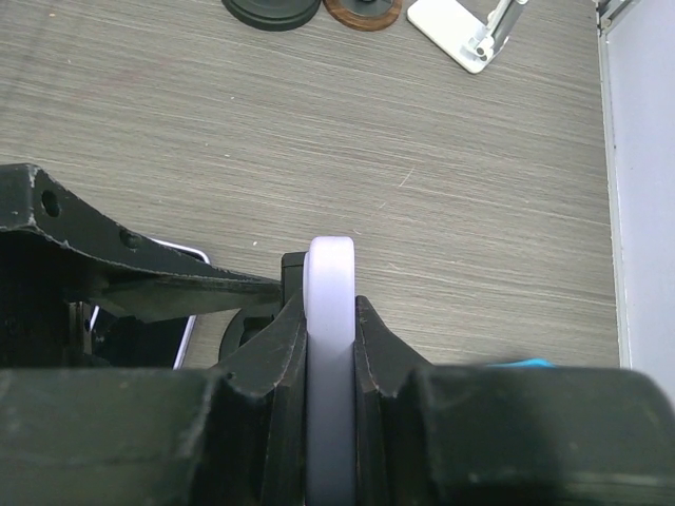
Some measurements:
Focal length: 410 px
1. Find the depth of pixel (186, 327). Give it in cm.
Maybe 33.0 cm.
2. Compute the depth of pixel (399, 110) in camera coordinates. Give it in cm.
Maybe 43.8 cm.
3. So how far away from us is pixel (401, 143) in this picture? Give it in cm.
I'd estimate 42.6 cm.
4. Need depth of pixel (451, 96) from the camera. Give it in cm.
Estimated at 45.5 cm.
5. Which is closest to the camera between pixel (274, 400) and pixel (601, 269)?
Pixel (274, 400), it seems.
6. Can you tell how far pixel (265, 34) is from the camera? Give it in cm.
I'd say 43.4 cm.
